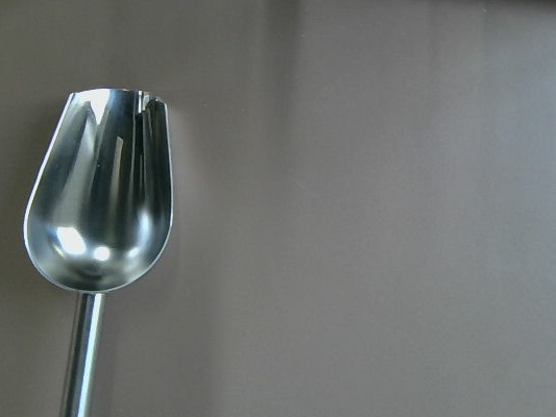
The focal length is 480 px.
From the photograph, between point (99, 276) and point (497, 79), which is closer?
point (99, 276)

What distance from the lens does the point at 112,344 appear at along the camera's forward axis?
13.95 inches

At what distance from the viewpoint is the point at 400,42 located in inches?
13.86

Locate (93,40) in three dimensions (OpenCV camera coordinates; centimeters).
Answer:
(-13.6, -12.4, 35.1)

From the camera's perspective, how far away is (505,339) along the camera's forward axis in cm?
35.6

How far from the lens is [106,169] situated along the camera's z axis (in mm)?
336

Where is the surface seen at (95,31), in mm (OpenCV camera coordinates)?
(-134, -130, 350)

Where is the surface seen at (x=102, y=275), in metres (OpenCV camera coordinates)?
(-0.120, 0.046, 0.331)

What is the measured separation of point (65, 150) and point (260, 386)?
0.218 metres

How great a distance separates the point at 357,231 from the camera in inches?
13.95

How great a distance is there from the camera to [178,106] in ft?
1.155

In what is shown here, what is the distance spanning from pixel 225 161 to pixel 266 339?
134mm

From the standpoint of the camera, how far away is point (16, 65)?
1.150 ft

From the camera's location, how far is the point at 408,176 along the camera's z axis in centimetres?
35.4

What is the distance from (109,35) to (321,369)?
0.952ft

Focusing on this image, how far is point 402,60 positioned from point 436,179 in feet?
0.298

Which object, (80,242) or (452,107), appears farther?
(452,107)

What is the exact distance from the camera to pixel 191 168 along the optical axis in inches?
13.89

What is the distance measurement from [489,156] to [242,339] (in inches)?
8.86

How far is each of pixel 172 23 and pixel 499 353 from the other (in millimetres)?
341
